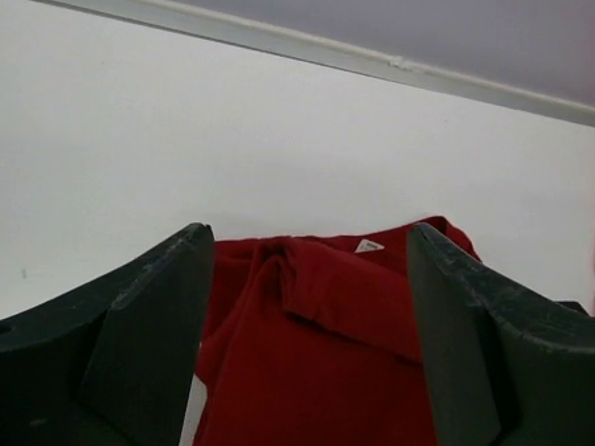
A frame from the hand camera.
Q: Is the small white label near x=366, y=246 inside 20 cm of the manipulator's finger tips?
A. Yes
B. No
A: B
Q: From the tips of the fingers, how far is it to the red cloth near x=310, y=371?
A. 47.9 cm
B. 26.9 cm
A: B
